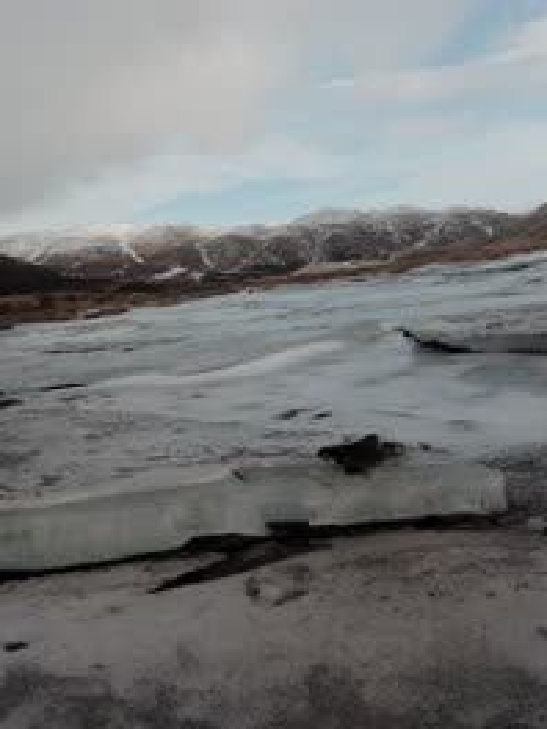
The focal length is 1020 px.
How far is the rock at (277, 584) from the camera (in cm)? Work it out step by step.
Edges: (244, 592), (312, 576)
Physical span: about 32.7 cm
Apparent span = sqrt((312 - 244)^2 + (592 - 576)^2) = 70 px
Distance from the camera = focal length * physical span / apparent span = 1020 * 32.7 / 70 = 476.5 cm
